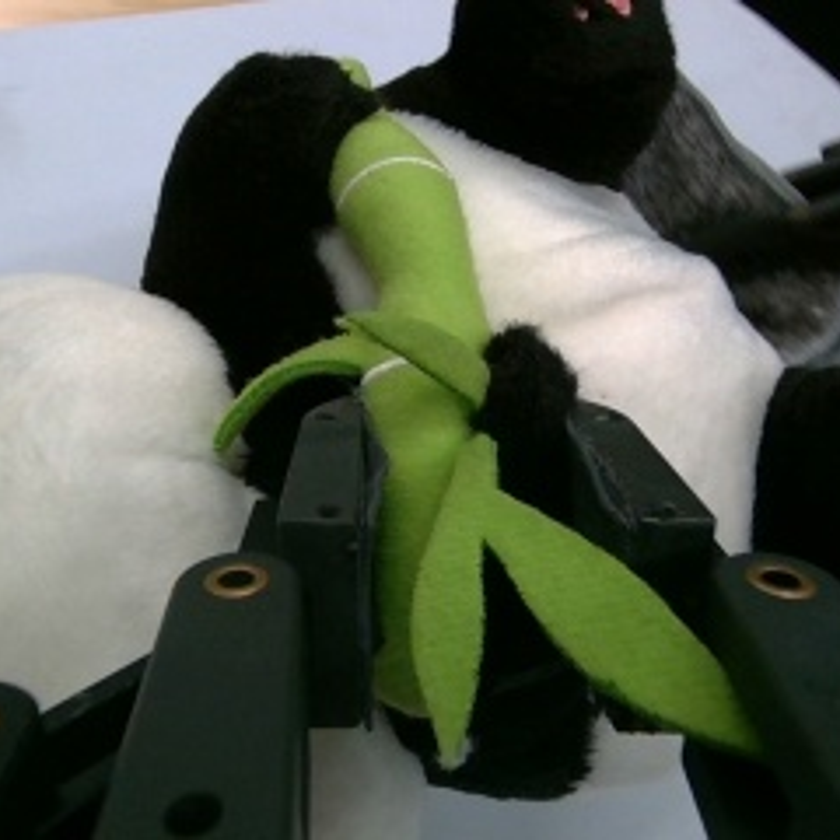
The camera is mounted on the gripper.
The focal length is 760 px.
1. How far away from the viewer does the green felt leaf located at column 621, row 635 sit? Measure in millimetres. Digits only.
74
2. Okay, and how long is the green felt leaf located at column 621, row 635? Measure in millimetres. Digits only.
36
